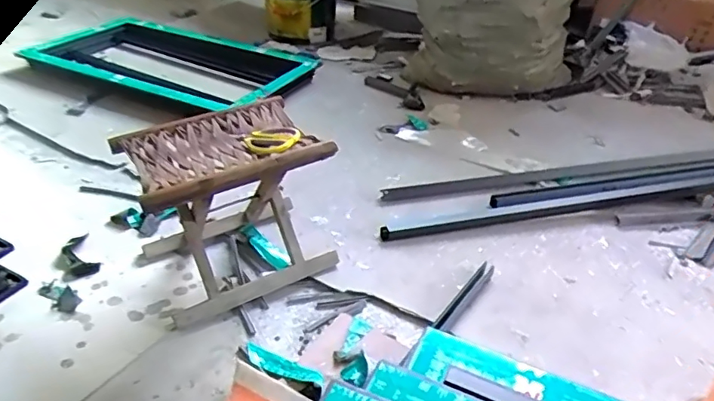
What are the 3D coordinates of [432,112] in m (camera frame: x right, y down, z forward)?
(0.234, -0.271, 1.641)

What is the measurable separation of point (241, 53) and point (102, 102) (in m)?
0.527

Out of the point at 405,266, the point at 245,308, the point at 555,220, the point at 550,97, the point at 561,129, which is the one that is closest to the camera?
the point at 245,308

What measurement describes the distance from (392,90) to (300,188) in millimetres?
688

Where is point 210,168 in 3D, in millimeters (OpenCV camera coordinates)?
(-232, -51, 845)

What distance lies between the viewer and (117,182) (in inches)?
50.36

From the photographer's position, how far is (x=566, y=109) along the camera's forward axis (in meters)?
1.761

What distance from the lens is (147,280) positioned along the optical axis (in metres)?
0.992

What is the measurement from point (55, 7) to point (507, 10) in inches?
76.39

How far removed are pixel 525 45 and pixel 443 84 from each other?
0.960 ft

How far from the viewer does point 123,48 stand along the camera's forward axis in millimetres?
1901

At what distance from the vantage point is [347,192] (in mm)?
1273

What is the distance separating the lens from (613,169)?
141.1 cm

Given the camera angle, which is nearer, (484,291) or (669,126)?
(484,291)

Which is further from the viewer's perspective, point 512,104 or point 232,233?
point 512,104

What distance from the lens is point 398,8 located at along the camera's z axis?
91.36 inches

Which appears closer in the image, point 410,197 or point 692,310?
point 692,310

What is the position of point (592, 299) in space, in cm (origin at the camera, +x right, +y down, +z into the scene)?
(45.6, 19.2, 102.9)

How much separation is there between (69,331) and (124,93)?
94.5 centimetres

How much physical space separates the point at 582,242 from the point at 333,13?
4.823ft

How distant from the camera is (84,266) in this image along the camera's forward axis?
3.312ft

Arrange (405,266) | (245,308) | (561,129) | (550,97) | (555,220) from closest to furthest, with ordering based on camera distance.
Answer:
1. (245,308)
2. (405,266)
3. (555,220)
4. (561,129)
5. (550,97)

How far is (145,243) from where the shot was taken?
109.4cm
